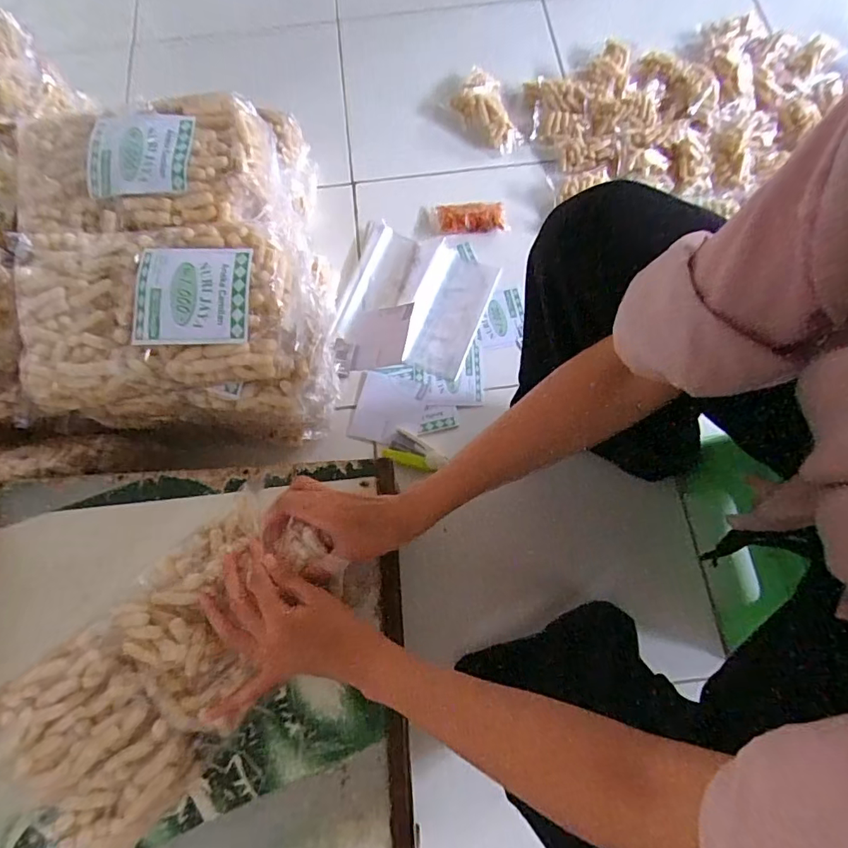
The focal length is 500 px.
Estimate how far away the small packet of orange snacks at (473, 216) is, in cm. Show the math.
Endpoints: (434, 219), (505, 217)
Real size ≈ 11.4 cm
Size in pixels = √((505 − 434)² + (219 − 217)²) = 71 px
Distance from the camera = focal length × real size ÷ size in pixels = 500 × 11.4 ÷ 71 = 80.3 cm
